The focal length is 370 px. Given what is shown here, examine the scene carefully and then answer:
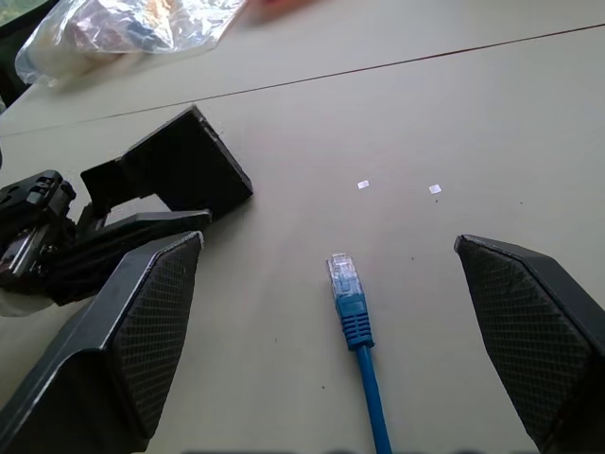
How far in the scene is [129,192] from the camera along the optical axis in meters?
0.215

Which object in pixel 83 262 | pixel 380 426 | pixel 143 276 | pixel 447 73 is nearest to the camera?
pixel 143 276

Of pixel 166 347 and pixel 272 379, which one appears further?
pixel 272 379

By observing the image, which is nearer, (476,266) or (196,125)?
(476,266)

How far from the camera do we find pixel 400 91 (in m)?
0.250

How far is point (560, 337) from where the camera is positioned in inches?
2.43

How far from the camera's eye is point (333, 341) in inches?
6.44

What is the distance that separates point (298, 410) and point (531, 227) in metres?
0.126

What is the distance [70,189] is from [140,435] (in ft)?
0.580

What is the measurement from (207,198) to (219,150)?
29 millimetres

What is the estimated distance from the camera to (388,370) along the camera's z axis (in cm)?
14.8

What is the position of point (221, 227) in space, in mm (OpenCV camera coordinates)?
(-47, 1, 232)

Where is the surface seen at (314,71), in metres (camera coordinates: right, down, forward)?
(0.014, -0.128, 0.307)

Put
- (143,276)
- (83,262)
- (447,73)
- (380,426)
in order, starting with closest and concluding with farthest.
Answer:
(143,276) < (380,426) < (83,262) < (447,73)

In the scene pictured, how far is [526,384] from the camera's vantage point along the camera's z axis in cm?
7.1

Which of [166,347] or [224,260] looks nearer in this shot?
[166,347]

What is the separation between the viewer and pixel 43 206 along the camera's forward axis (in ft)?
0.570

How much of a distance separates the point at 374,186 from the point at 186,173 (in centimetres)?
10.6

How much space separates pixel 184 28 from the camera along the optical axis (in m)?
0.456

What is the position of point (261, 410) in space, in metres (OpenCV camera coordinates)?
(-0.015, 0.078, 0.157)

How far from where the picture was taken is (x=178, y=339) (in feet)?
0.250

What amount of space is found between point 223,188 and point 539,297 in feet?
0.592

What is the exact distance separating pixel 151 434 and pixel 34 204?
149mm
